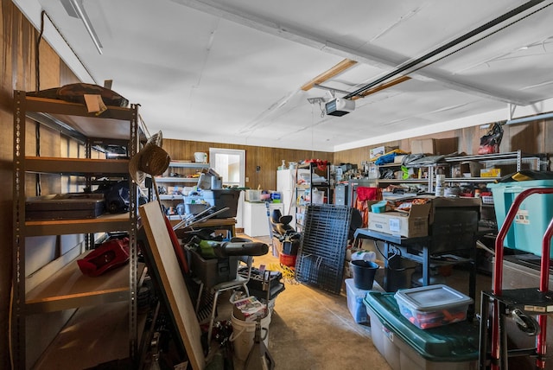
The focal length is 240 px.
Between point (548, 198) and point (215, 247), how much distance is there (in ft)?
6.49

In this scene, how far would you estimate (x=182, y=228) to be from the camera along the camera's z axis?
227 centimetres

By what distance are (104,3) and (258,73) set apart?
1.42 m

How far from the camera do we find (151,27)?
74.5 inches

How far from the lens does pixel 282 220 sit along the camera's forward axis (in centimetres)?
372

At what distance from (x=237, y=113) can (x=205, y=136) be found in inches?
74.0

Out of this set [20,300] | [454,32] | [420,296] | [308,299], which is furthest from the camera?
[308,299]

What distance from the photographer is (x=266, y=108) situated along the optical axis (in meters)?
3.92

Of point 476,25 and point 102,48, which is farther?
point 102,48

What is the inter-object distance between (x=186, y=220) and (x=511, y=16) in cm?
304

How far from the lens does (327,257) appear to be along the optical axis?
2867mm

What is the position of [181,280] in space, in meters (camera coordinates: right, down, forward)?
(-0.64, 0.65, 1.64)

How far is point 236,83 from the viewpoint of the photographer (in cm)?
294

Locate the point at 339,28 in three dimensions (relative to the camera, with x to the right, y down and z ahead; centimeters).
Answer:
(49, -122, 188)

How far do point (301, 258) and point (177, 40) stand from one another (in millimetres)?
2679

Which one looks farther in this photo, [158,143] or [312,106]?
[312,106]

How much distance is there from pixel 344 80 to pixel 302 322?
2648 millimetres

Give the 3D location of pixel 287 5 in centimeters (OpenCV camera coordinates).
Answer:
(7, -123, 166)

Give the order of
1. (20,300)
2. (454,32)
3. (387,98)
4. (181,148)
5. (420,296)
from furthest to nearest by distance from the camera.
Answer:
(181,148)
(387,98)
(454,32)
(420,296)
(20,300)

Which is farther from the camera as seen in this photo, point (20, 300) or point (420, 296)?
point (420, 296)

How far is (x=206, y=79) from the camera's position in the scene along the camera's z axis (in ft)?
9.25

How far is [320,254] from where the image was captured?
295 cm

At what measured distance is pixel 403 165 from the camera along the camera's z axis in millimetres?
4574
